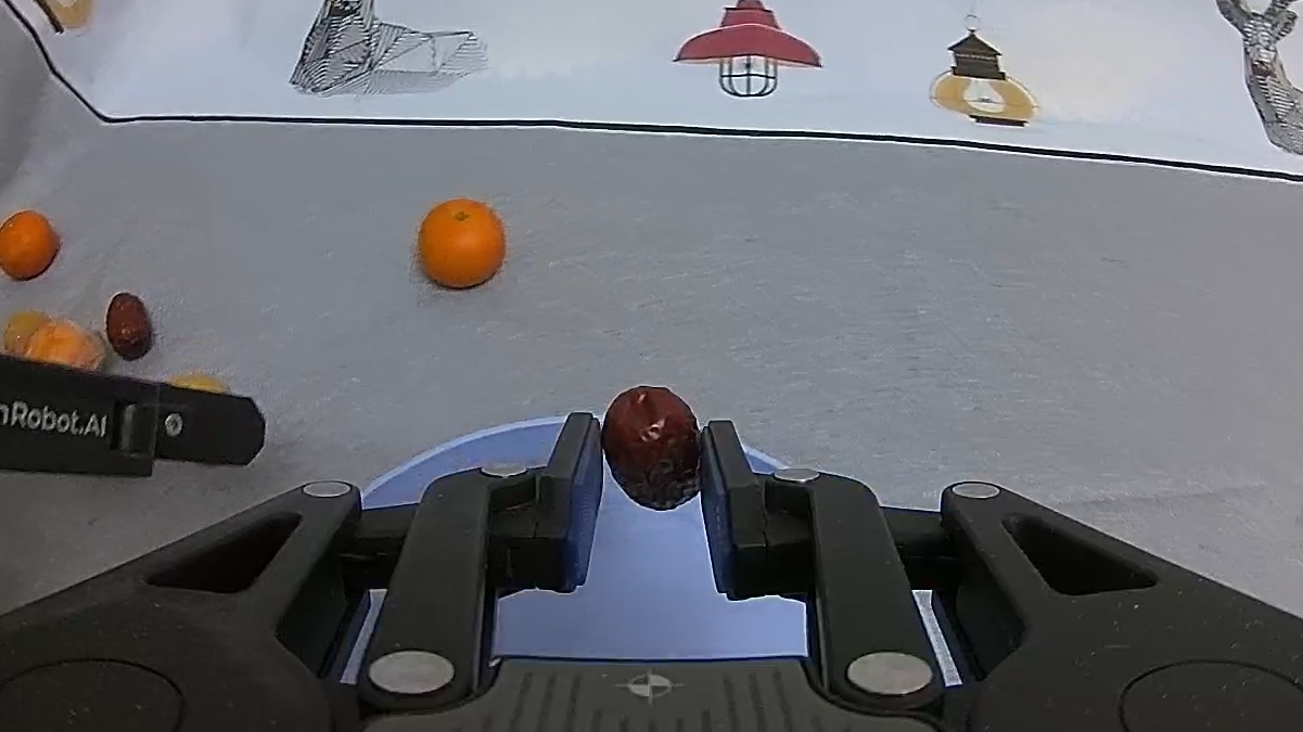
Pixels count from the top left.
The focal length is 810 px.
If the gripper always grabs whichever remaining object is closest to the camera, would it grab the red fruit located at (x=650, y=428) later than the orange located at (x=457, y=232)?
No.
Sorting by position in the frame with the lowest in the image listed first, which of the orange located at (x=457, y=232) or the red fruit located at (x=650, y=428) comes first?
The red fruit.
